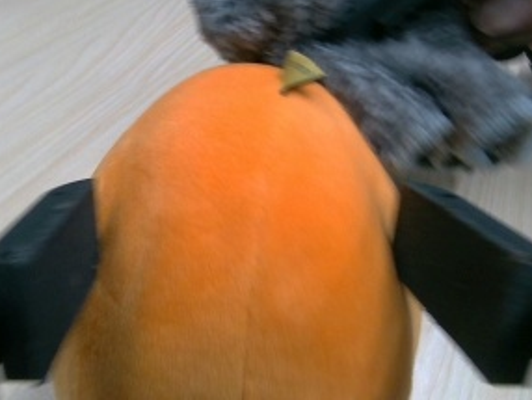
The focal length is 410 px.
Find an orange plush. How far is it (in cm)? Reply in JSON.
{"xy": [246, 304], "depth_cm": 7.8}
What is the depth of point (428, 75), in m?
0.127
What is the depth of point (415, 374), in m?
0.169
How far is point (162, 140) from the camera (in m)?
0.092
